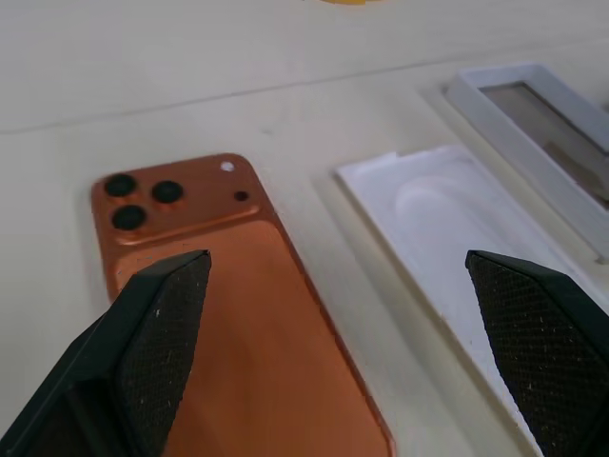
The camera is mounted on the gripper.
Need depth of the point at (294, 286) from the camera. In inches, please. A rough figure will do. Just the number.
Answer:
6
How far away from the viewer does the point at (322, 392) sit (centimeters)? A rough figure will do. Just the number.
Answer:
14
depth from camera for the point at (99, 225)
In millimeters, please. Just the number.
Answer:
165
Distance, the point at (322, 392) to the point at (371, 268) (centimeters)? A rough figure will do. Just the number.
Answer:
7
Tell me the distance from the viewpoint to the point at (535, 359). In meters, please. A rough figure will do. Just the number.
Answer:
0.07
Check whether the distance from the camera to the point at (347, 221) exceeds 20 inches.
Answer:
No.
